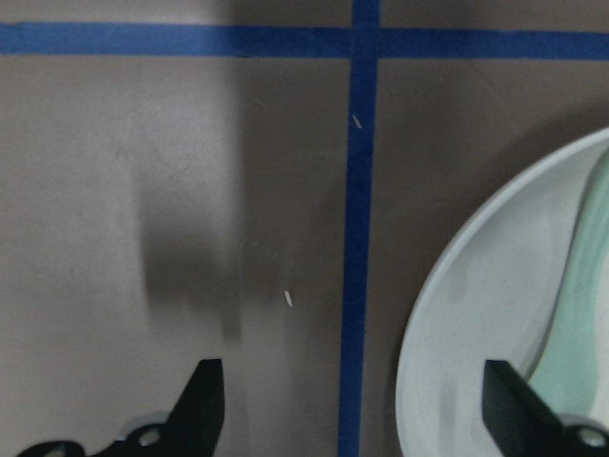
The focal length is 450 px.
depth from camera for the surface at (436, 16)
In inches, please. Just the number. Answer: 6.1
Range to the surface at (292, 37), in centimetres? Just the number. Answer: 15.3
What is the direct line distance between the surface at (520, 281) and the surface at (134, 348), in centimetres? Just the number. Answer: 16.5
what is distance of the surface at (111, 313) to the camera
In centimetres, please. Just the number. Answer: 17.4
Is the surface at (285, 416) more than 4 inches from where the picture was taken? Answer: Yes
